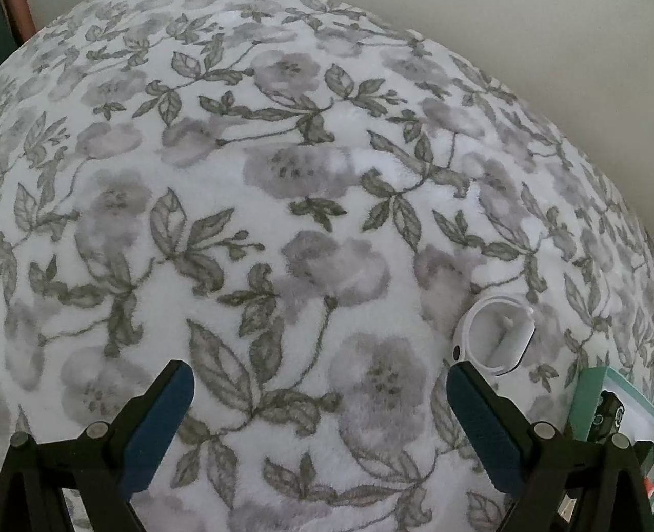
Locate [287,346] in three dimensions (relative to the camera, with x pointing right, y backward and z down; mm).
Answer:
(-22, -170, 45)

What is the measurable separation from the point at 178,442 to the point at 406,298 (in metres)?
0.161

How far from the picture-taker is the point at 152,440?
0.228 feet

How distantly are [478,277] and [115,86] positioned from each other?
0.355 metres

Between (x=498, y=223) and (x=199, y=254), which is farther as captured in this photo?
(x=498, y=223)

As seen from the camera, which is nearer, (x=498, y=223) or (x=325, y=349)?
(x=325, y=349)

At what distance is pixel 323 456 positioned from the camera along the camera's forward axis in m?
0.153

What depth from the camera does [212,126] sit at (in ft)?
0.690

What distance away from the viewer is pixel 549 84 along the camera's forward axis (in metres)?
0.288

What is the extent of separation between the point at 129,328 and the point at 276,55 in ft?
0.867

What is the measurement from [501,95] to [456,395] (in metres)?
0.355

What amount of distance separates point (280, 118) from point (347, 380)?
190 millimetres

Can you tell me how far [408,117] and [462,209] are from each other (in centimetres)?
9.4

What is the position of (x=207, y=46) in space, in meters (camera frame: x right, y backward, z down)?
(-0.117, -0.244, -0.222)

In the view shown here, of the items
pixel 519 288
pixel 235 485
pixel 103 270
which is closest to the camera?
pixel 235 485

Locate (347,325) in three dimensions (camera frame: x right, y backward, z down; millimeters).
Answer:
(12, -180, 34)

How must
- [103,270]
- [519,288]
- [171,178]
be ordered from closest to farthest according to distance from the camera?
[103,270] < [171,178] < [519,288]

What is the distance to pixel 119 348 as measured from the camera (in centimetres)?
15.1

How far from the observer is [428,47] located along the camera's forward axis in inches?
11.70

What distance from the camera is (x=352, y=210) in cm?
20.4

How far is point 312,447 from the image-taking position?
0.154 meters

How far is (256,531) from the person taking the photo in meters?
0.130
